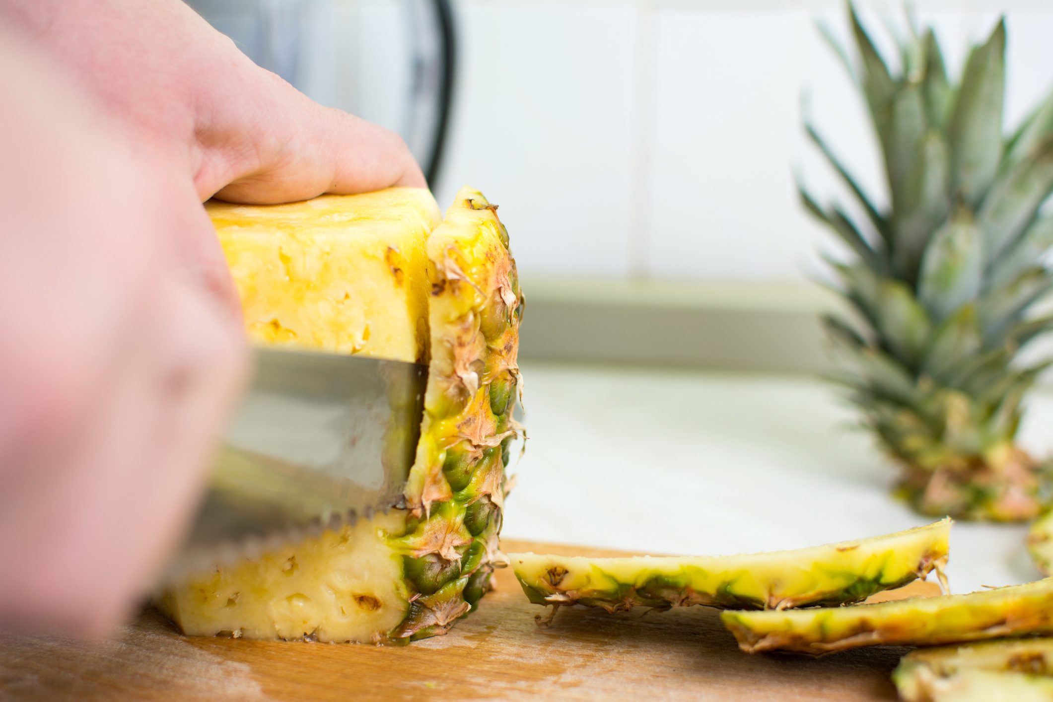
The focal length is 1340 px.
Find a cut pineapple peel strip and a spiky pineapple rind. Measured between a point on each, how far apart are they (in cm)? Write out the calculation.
Cut pineapple peel strip: pixel (736, 576), depth ≈ 36.2 cm
Spiky pineapple rind: pixel (462, 419), depth ≈ 37.3 cm
Difference in the image plane ≈ 8.6 cm
Depth difference = 37.3 - 36.2 = 1.1 cm
Total distance = √(difference in the image plane² + depth difference²) = √(8.6² + 1.1²) = 8.7 cm
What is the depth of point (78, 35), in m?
0.340
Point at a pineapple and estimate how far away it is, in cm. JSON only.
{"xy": [463, 425], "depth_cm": 37.3}
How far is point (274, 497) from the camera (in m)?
0.351
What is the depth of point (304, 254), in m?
0.365
